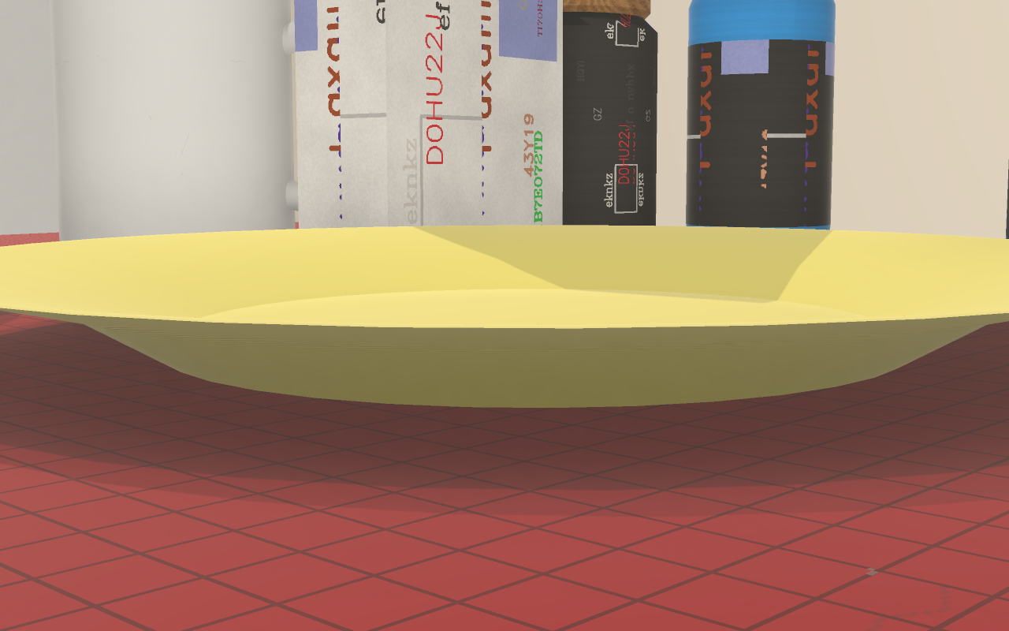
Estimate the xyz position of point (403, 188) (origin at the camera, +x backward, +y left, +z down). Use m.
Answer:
(-0.382, 0.029, -0.036)

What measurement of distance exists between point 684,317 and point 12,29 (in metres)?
4.356

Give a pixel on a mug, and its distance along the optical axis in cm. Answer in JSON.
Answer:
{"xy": [173, 117], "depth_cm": 42.6}

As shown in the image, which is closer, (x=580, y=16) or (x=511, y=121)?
(x=511, y=121)

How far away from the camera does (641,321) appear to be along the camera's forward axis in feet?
0.837

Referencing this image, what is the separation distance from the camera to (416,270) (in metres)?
0.326

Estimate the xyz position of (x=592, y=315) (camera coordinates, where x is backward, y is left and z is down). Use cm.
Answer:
(-26.6, -1.7, 0.0)

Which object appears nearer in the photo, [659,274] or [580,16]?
[659,274]

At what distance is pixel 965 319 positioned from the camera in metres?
0.157

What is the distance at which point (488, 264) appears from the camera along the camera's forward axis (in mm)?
333

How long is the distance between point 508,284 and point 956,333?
0.141 metres

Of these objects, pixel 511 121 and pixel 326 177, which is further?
pixel 511 121

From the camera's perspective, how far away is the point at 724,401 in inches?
7.57

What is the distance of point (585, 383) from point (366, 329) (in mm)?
44

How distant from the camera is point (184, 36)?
0.424 m

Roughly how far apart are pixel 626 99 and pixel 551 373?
0.985 ft

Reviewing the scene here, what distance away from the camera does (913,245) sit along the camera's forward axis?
0.307 metres

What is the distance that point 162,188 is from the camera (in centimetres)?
42.8
